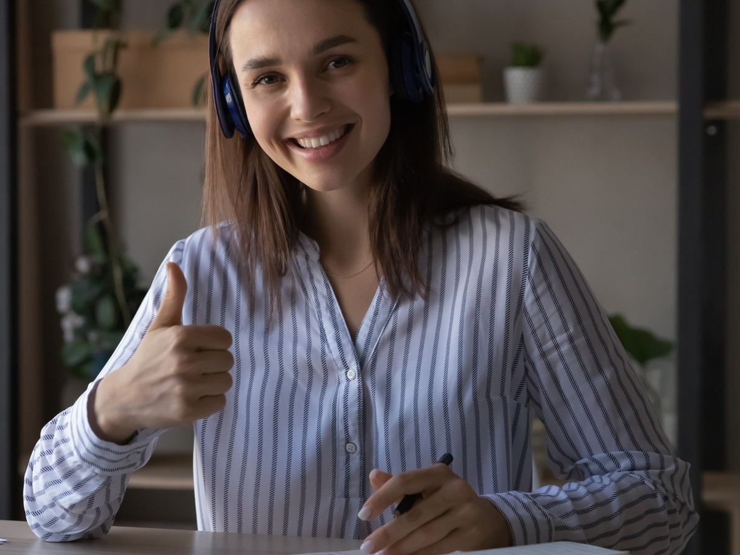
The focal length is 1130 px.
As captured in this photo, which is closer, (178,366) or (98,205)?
(178,366)

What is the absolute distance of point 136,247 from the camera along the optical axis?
2.83m

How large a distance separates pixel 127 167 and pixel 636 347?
130cm

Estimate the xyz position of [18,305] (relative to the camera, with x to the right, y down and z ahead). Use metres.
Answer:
(-0.77, 0.06, 2.44)

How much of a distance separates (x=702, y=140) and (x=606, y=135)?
1.51 ft

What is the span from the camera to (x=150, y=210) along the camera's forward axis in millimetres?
2819

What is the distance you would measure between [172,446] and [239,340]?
1385mm

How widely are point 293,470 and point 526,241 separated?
391mm

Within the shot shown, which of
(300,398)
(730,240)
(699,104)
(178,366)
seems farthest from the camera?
(730,240)

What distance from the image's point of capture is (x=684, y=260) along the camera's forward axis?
2.21 metres

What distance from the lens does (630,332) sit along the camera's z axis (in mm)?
2482

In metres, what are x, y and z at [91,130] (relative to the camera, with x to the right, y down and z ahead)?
(-0.68, -0.36, 2.71)

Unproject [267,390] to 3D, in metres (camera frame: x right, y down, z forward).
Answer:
(-0.12, 0.14, 1.37)

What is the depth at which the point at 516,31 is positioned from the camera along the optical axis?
2.63 meters

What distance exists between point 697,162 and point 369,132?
1.03 metres

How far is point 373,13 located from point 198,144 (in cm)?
150

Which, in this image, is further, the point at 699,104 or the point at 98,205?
the point at 98,205

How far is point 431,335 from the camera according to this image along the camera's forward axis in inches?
53.8

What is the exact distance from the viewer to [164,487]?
2.51 meters

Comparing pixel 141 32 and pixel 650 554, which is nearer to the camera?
pixel 650 554

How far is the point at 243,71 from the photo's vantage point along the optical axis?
136 cm

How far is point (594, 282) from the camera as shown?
2.67 m

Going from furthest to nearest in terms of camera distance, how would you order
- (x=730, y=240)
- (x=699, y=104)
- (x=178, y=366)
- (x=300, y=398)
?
(x=730, y=240), (x=699, y=104), (x=300, y=398), (x=178, y=366)
